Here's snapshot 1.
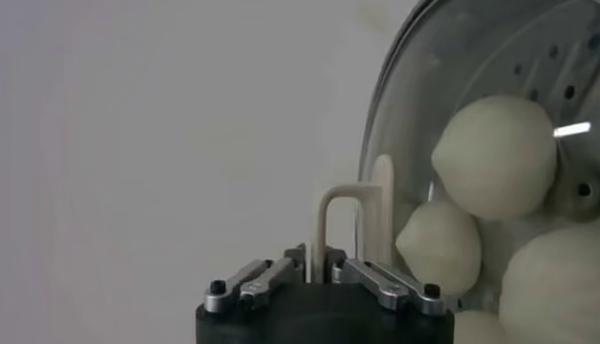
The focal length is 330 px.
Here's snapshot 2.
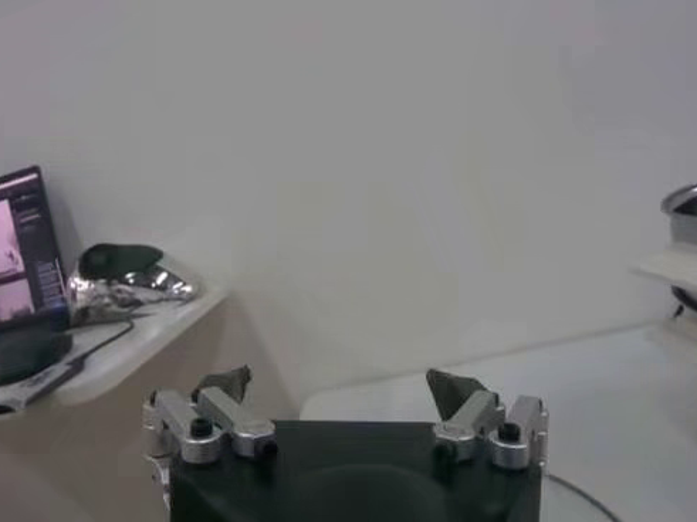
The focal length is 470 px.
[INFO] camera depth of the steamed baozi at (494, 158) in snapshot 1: 0.19 m
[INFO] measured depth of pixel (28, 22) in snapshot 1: 0.51 m
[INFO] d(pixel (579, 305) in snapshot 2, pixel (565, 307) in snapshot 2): 0.02 m
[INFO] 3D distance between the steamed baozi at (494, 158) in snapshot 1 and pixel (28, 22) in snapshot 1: 0.66 m
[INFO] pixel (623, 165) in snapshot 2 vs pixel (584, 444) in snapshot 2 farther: Pixel (623, 165) in snapshot 2
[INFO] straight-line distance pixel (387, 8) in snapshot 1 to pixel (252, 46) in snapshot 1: 0.23 m
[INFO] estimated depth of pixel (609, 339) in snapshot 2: 0.67 m
